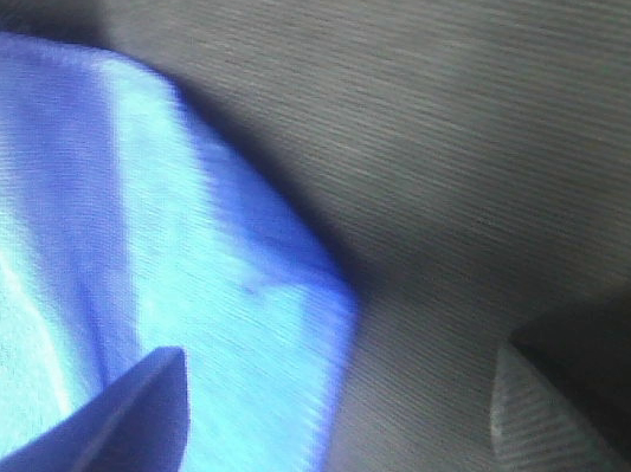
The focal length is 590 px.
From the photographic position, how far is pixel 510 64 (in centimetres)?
10.5

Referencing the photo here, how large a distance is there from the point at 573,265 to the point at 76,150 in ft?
0.43

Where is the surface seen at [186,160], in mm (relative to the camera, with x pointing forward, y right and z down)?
(151, -32, -19)

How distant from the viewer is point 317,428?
5.92 inches

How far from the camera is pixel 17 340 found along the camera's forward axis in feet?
0.69

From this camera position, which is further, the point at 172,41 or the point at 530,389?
the point at 172,41

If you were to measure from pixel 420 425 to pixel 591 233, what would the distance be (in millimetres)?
58

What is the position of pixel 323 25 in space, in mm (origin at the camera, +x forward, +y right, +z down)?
(122, 2, -43)

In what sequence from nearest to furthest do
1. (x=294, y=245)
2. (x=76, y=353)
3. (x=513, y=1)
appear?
(x=513, y=1) < (x=294, y=245) < (x=76, y=353)

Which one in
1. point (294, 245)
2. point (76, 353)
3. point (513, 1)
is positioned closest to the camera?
point (513, 1)

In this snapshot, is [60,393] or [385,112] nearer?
[385,112]

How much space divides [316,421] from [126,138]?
0.09m

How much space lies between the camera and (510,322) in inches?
4.56

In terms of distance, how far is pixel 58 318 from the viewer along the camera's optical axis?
0.625ft

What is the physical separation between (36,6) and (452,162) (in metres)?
0.13

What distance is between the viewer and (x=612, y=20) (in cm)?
9.5

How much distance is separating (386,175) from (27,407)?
17.0 centimetres

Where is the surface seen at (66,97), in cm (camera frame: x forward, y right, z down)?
(16.2, -6.6, -3.7)

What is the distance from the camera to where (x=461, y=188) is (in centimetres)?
11.5

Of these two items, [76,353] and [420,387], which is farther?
[76,353]

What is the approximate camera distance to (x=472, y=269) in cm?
11.7

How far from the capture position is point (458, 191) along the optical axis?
11.5cm

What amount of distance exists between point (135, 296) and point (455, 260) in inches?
3.92
